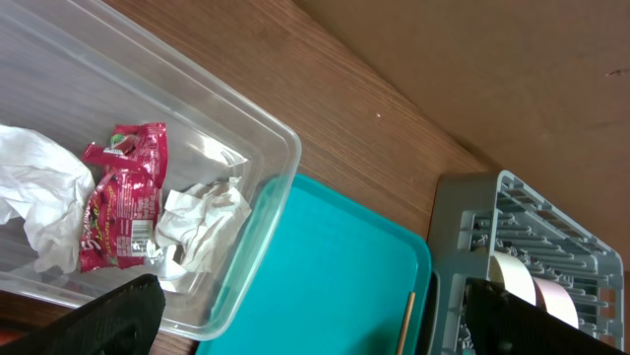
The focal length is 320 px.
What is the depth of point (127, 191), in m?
0.28
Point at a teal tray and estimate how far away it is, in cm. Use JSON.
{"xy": [346, 262], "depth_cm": 43.0}
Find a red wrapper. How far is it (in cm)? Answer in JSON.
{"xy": [123, 208], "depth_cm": 28.5}
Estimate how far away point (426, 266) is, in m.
0.49
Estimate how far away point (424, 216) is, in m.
0.53
